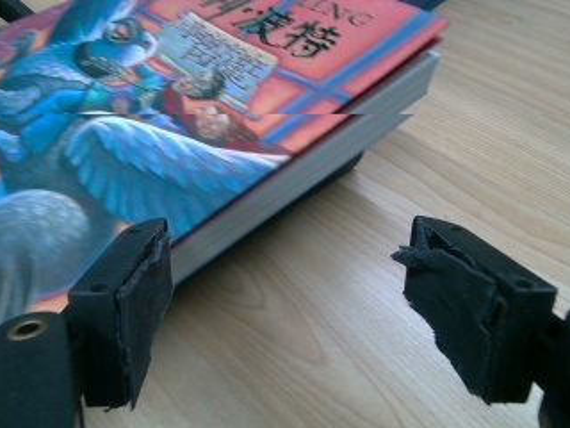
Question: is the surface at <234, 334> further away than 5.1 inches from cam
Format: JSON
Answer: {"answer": true}

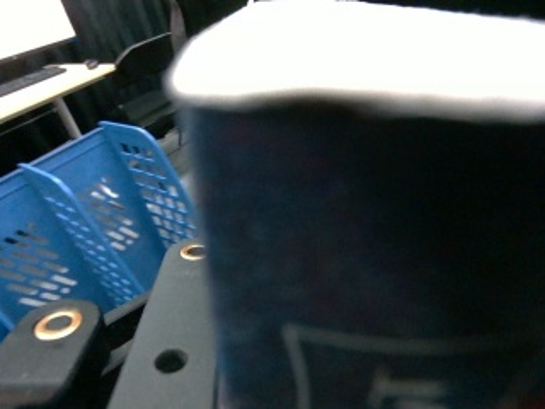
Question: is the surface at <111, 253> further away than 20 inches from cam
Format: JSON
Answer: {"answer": false}

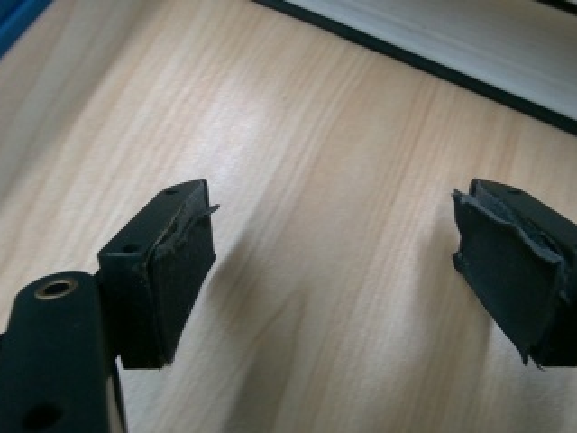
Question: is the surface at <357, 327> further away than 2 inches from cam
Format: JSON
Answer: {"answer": true}

